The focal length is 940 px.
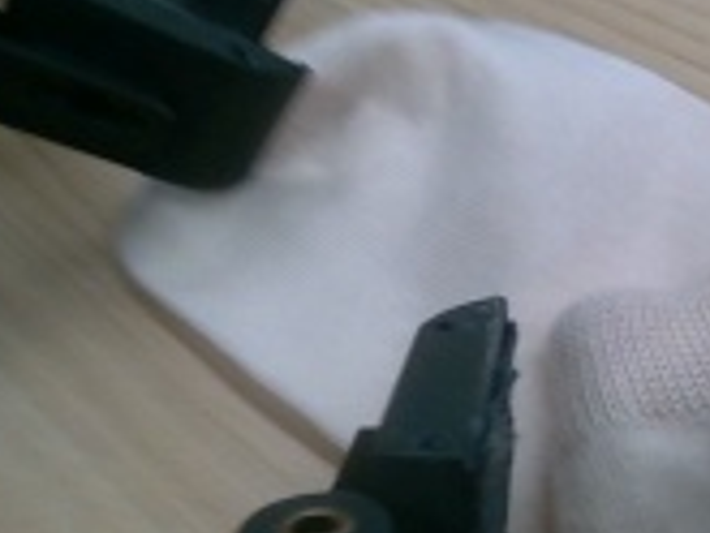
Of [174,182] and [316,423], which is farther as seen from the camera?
[174,182]

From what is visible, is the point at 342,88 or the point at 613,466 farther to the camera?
the point at 342,88

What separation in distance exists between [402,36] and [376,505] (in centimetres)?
9.8

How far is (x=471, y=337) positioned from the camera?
0.293 feet

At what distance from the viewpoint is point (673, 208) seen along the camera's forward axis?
134 millimetres

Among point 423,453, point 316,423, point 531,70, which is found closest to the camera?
point 423,453

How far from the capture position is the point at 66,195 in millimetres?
165

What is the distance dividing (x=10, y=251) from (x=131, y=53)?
4.3 centimetres

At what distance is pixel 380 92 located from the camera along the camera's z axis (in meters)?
0.152

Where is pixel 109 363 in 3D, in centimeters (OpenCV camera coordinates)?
(-3.3, 1.4, 14.2)

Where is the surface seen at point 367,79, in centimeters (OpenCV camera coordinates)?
(0.3, -2.9, 15.2)

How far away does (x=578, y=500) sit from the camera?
0.093 metres

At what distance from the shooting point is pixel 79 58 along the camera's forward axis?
135mm

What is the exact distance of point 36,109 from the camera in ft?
0.448

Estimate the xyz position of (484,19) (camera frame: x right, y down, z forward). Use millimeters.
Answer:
(24, -45, 174)

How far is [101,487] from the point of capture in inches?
5.12

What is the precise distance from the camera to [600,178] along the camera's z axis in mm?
137

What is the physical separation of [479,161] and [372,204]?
0.018 m

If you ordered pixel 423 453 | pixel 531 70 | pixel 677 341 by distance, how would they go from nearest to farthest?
pixel 423 453
pixel 677 341
pixel 531 70

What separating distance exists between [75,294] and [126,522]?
0.040 meters

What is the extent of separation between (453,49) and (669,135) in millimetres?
36
